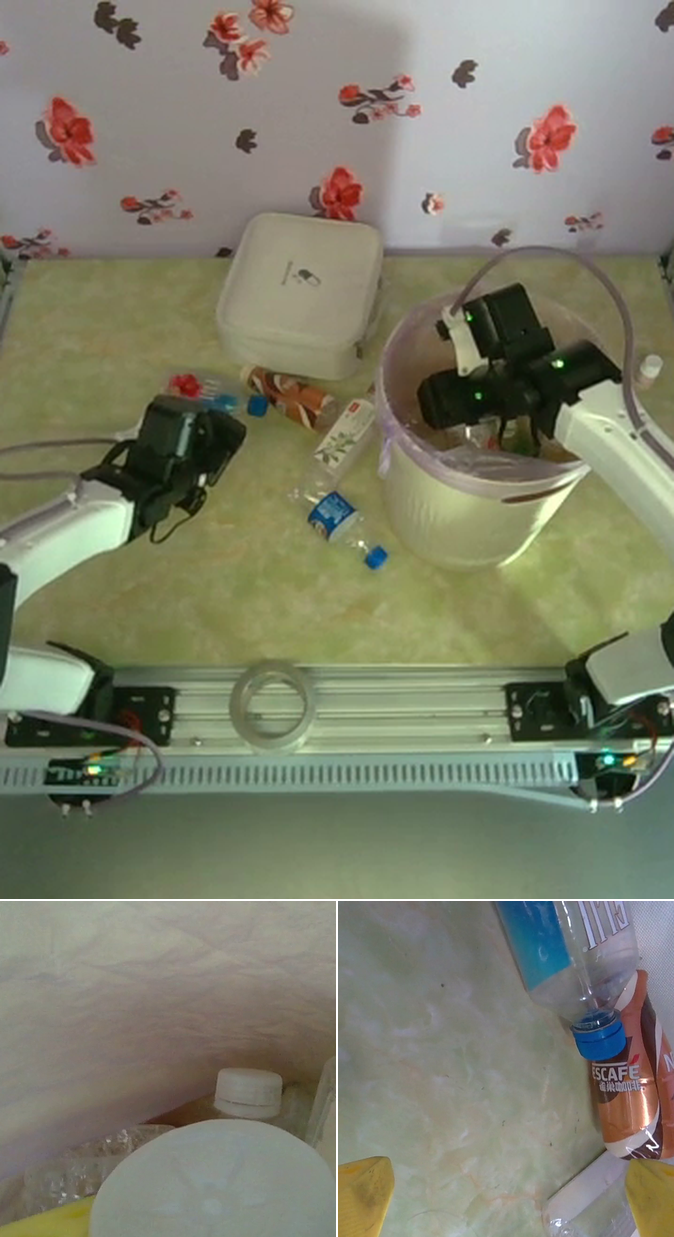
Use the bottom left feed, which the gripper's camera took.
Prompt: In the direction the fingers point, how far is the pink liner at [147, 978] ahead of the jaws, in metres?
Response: approximately 0.018 metres

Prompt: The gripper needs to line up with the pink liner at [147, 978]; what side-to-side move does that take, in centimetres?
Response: left by 1.8 centimetres

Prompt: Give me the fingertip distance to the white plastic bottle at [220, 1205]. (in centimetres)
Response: approximately 2.4 centimetres

